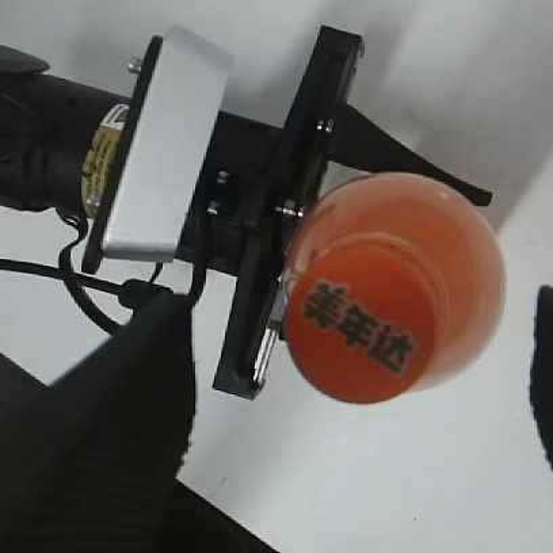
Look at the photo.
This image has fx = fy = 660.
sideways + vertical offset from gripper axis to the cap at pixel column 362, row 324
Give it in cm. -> left by 0.1 and up by 0.4
